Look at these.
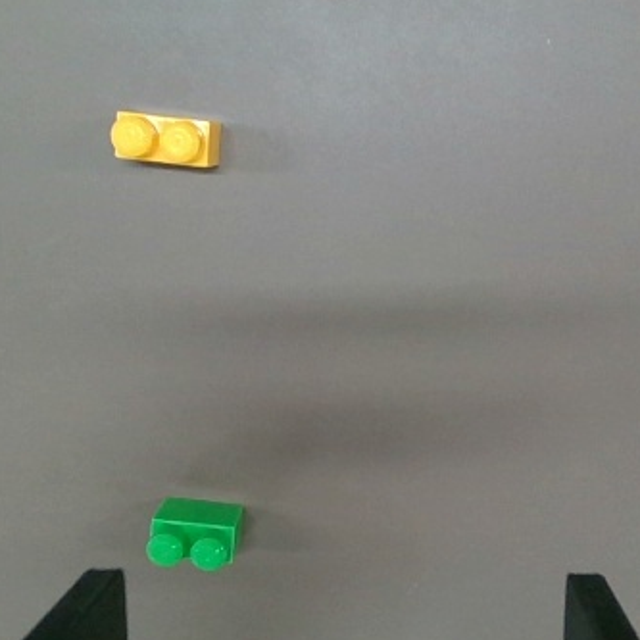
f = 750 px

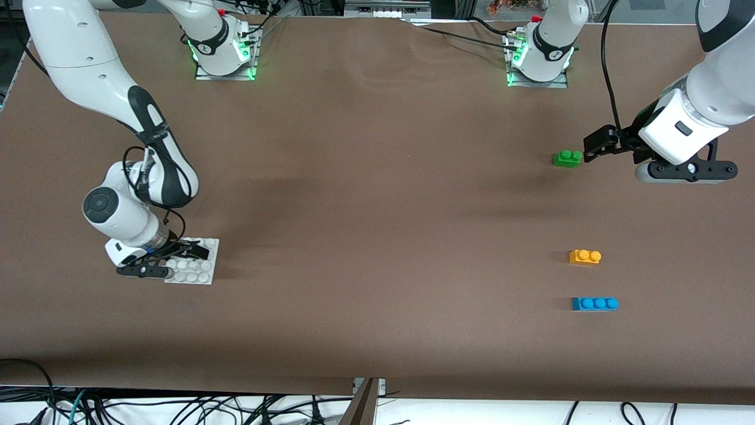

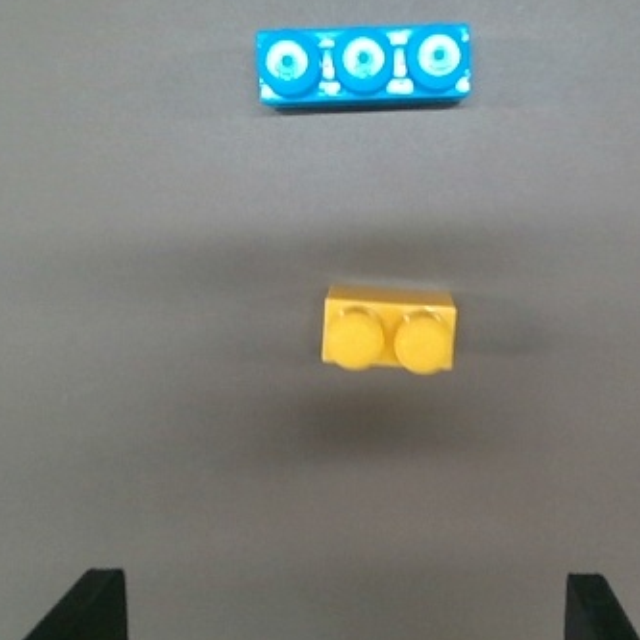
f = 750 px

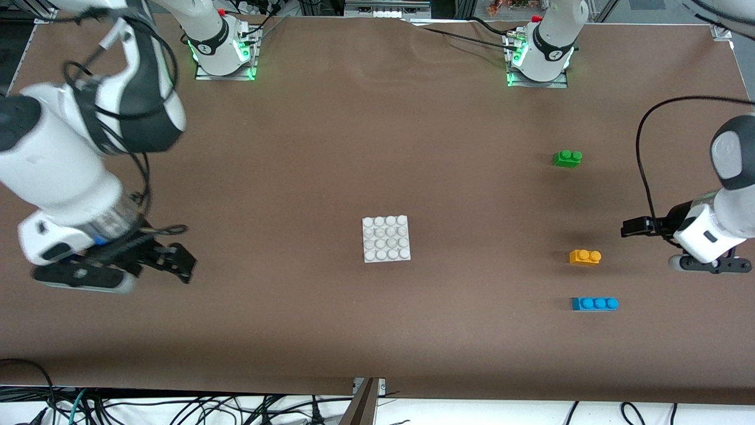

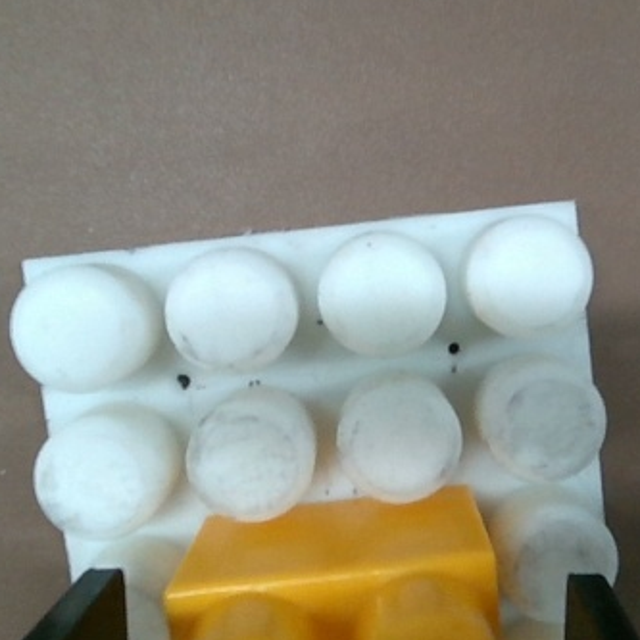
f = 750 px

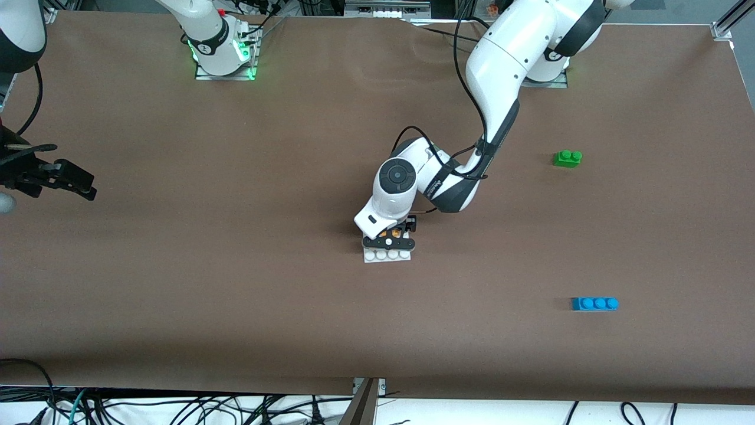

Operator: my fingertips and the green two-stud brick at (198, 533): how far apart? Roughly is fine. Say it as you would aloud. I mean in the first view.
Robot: forty-three centimetres
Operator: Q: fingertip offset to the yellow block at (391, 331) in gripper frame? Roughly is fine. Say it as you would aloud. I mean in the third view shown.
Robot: right: one centimetre, then up: three centimetres, then forward: nineteen centimetres
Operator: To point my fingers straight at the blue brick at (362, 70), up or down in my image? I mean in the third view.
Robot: up
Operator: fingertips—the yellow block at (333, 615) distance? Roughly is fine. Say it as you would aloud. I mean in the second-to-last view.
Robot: two centimetres
